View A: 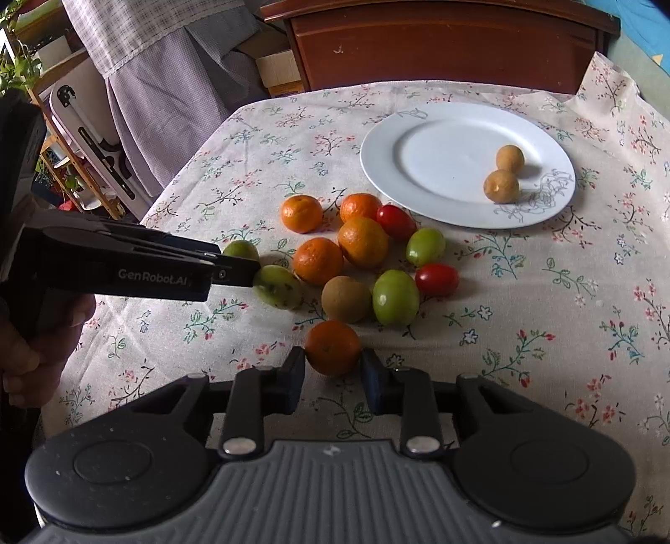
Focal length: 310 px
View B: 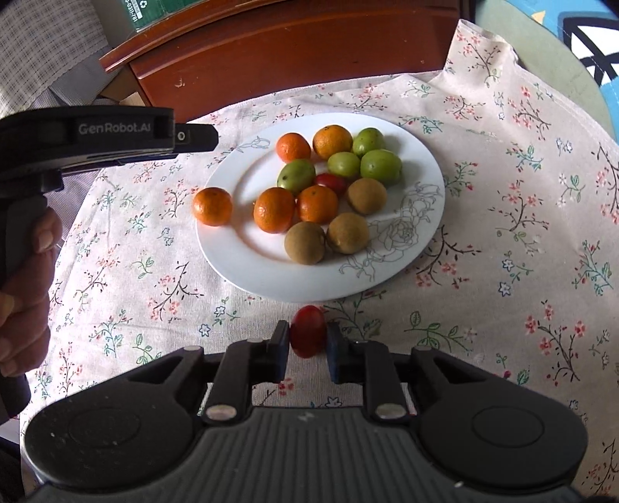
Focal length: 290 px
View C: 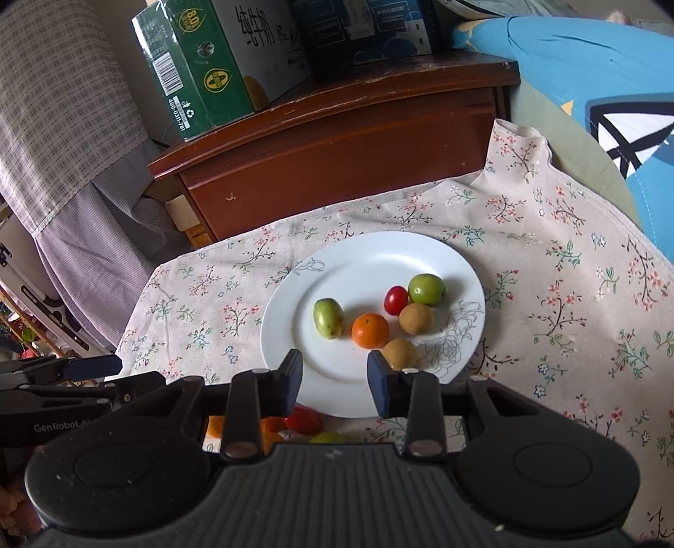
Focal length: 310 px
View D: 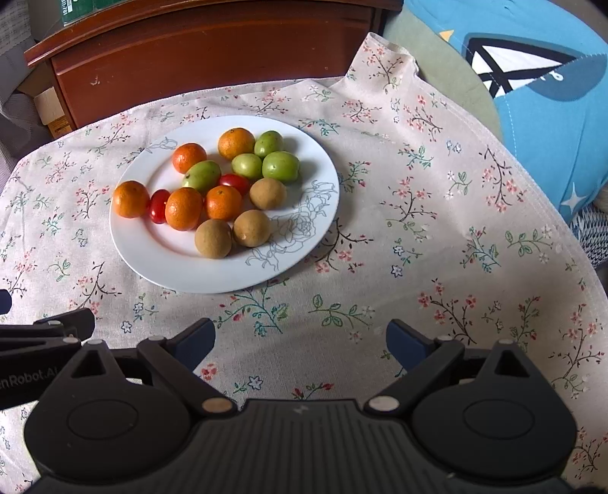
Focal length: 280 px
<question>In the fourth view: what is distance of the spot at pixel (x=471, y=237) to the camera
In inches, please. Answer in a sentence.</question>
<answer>The distance between the lens and the spot at pixel (x=471, y=237) is 9.0 inches.</answer>
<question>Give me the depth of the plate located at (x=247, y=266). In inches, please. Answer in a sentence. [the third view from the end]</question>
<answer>Relative to the camera, the plate located at (x=247, y=266) sits at a depth of 7.9 inches.</answer>
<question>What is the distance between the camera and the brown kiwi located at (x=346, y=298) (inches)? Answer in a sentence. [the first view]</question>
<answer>Along the camera's viewing axis, the brown kiwi located at (x=346, y=298) is 7.0 inches out.</answer>
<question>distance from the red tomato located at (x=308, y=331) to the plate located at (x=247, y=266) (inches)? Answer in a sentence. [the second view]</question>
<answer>The straight-line distance between the red tomato located at (x=308, y=331) and the plate located at (x=247, y=266) is 3.2 inches.</answer>
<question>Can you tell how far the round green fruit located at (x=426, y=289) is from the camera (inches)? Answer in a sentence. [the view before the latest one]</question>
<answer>The scene depth at the round green fruit located at (x=426, y=289) is 9.9 inches.</answer>
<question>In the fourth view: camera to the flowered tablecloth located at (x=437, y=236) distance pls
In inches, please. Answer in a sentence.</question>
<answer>The distance between the lens and the flowered tablecloth located at (x=437, y=236) is 8.9 inches.</answer>
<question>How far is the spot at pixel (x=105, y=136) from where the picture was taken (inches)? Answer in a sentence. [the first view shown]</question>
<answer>Measured from the camera, the spot at pixel (x=105, y=136) is 23.8 inches away.</answer>
